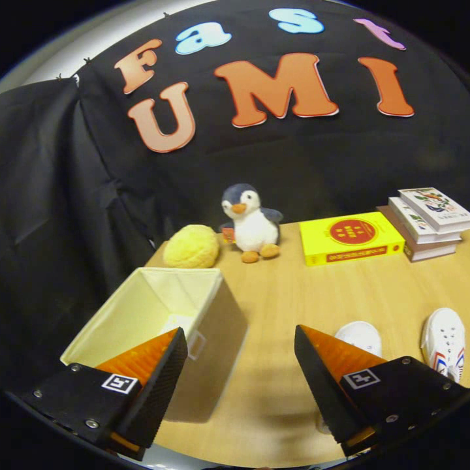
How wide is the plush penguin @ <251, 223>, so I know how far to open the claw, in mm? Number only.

132

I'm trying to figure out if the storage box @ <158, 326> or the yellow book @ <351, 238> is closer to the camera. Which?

storage box

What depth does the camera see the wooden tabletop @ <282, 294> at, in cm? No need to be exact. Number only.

44

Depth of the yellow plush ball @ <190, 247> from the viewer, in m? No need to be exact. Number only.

0.56

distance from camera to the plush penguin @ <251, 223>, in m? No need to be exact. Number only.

0.55

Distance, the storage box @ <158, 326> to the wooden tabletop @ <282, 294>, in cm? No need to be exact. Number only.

28

